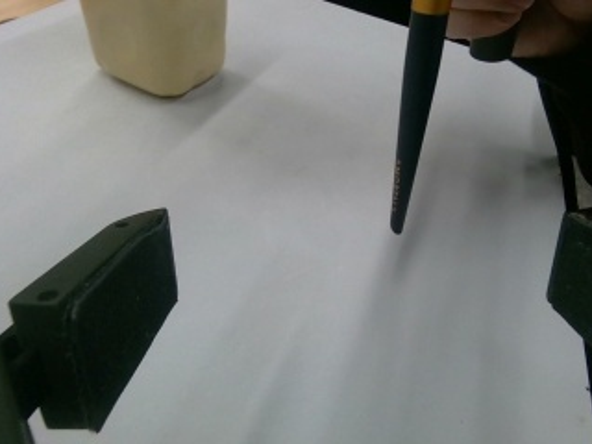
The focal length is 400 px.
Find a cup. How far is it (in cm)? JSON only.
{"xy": [156, 43], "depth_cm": 27.8}
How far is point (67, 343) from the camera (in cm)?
6.1
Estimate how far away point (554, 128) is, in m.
0.380
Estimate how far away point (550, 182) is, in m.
0.336
